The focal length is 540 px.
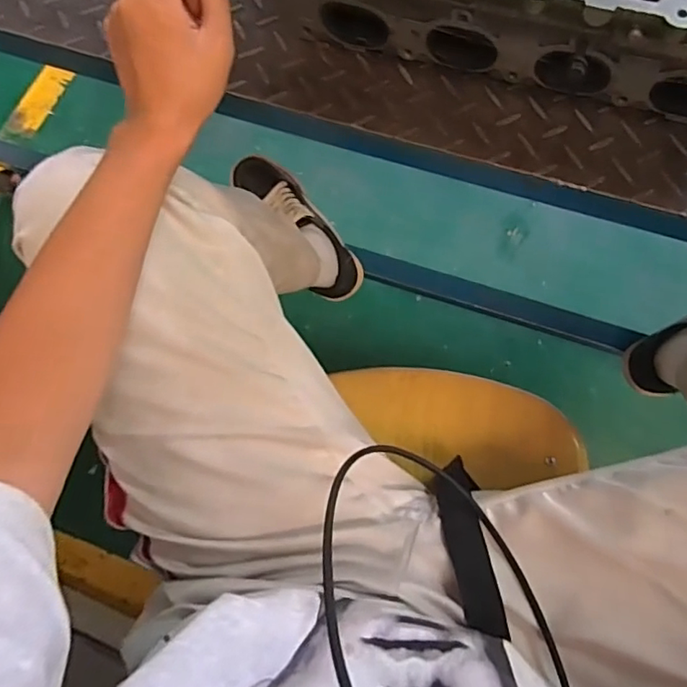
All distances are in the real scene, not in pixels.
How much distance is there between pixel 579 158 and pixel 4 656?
0.449m

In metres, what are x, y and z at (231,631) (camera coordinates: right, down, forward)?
(-0.061, 0.163, 0.363)

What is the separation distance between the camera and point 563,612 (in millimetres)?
410

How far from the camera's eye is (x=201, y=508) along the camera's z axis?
1.485ft

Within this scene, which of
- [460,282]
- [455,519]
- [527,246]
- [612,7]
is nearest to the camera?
[612,7]

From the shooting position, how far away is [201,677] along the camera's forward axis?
331mm

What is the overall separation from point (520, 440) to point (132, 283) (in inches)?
16.65

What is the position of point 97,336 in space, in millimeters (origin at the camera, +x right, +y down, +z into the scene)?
(-152, -9, 377)

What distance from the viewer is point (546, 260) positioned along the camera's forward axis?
42.05 inches

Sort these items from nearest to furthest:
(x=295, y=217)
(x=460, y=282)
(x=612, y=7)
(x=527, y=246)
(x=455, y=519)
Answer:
1. (x=612, y=7)
2. (x=455, y=519)
3. (x=295, y=217)
4. (x=460, y=282)
5. (x=527, y=246)

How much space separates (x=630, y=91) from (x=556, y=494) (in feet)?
1.093

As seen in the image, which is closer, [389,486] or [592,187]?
[592,187]

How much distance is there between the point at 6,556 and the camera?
0.302 metres

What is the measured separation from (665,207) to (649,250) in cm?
70.5

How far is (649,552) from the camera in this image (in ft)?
1.271

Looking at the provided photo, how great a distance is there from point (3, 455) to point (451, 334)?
85.2 centimetres

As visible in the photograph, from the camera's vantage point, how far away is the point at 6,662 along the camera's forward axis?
269 mm

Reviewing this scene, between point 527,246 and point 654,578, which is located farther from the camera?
point 527,246

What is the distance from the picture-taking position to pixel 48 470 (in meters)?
0.364

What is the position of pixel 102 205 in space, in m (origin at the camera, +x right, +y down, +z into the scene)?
(-0.154, -0.092, 0.372)

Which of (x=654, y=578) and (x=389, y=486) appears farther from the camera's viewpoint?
(x=389, y=486)

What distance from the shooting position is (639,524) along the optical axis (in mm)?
393

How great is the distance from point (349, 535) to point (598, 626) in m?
0.192
